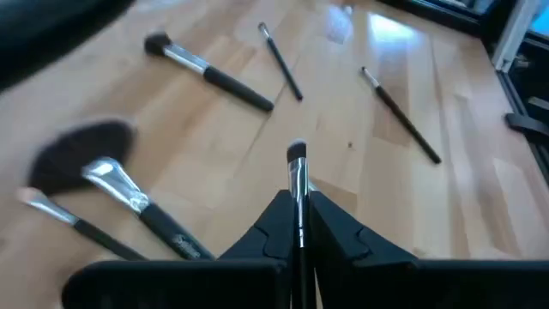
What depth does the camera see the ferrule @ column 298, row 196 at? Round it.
4 inches

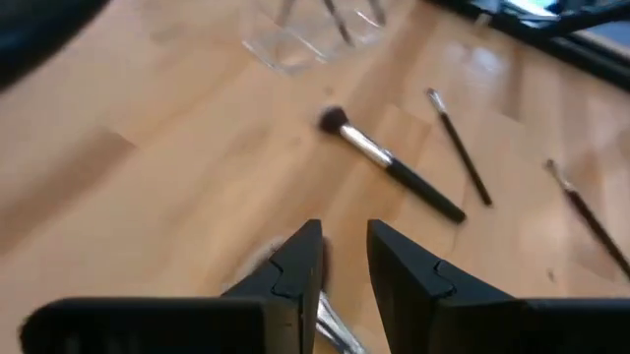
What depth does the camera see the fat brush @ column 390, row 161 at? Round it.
10 inches

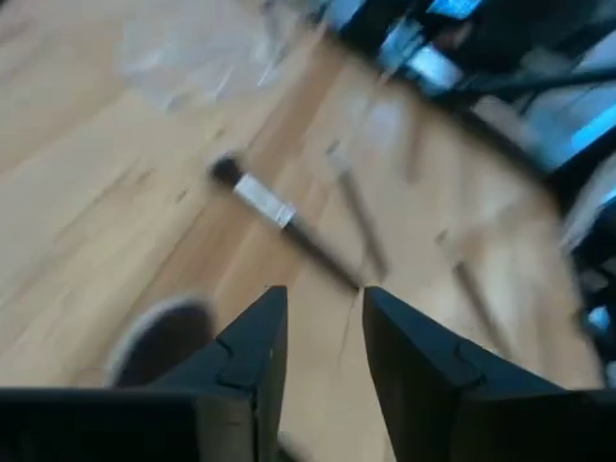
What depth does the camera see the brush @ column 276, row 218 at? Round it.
12 inches

